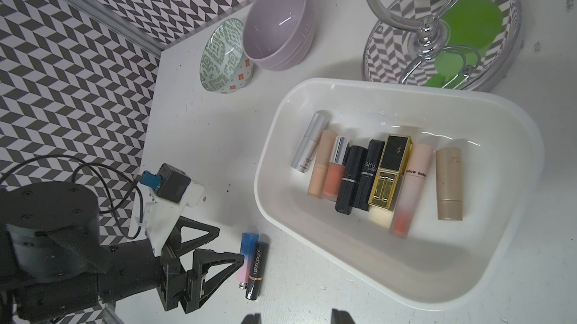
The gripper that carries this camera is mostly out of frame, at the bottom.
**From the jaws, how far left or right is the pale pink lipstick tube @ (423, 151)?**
For the fingers to line up with the pale pink lipstick tube @ (423, 151), the hand should shift 137mm right.

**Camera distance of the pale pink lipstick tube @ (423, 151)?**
The picture puts the pale pink lipstick tube @ (423, 151) at a depth of 232mm.

